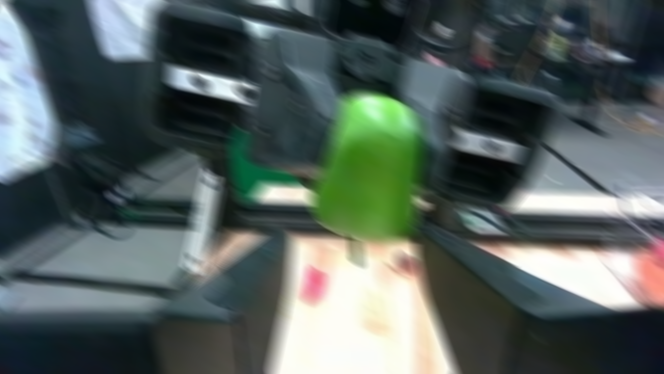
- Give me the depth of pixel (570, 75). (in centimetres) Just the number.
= 382.2
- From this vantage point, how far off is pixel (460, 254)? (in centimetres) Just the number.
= 8.4
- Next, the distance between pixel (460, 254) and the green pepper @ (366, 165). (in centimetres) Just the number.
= 3.2
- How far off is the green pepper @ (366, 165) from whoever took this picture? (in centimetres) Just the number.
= 8.5
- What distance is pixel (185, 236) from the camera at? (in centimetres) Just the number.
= 58.6
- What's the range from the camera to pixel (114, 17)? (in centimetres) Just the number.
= 272.8
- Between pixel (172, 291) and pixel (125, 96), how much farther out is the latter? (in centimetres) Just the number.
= 238.6
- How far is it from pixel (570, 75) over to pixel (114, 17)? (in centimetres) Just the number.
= 464.9
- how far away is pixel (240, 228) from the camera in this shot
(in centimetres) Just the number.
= 57.7
